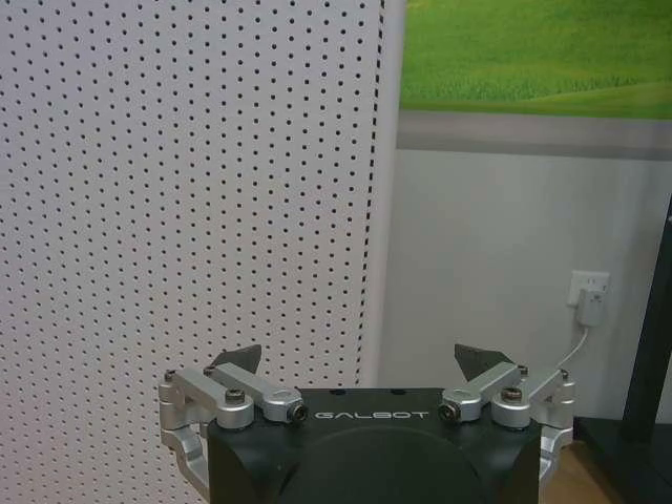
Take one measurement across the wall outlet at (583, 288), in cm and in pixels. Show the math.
Real size: about 8.2 cm
Edge pixels: (570, 288), (606, 290)
Size in the image = sqrt((606 - 570)^2 + (290 - 288)^2) = 36 px
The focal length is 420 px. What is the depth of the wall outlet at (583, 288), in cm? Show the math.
Distance = focal length * real size / size in the image = 420 * 8.2 / 36 = 95.7 cm
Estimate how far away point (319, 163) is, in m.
0.444
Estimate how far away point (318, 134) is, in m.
0.436
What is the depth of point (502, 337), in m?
1.021
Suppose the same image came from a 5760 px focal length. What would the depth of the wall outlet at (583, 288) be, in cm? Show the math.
Distance = focal length * real size / size in the image = 5760 * 8.2 / 36 = 1312.0 cm
